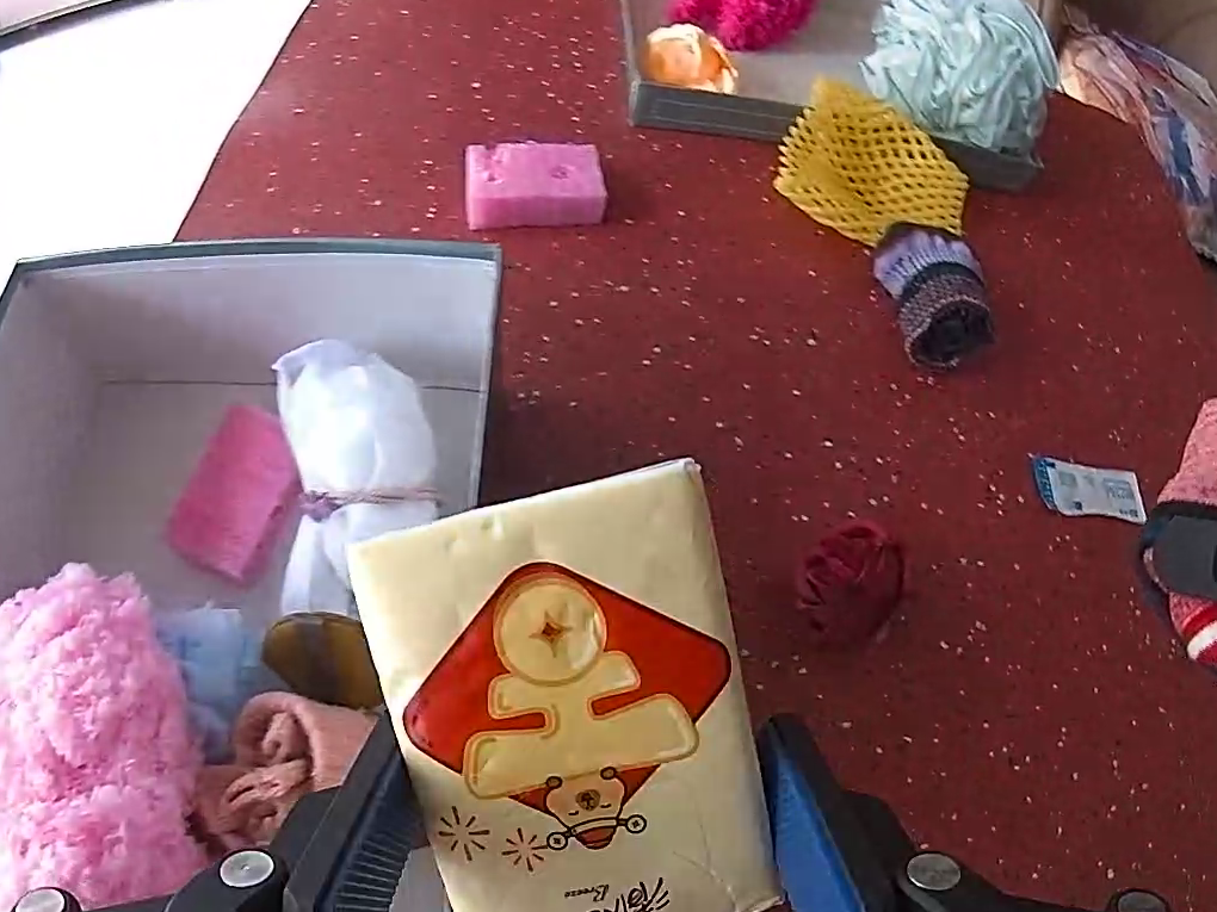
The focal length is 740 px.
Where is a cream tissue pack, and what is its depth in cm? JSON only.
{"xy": [567, 701], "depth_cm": 9.7}
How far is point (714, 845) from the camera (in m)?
0.099
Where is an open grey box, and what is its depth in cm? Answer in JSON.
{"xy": [36, 285], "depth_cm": 22.0}
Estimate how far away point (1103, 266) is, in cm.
40.8
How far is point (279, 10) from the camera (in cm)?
119.5
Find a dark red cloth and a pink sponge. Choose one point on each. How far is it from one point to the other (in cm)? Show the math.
Dark red cloth: pixel (847, 583), depth ≈ 27.2 cm
Pink sponge: pixel (233, 510), depth ≈ 26.7 cm
Offset across the image ≈ 24.2 cm
Depth offset = 27.2 - 26.7 = 0.5 cm
Straight-line distance = √(offset across the image² + depth offset²) = √(24.2² + 0.5²) = 24.2 cm
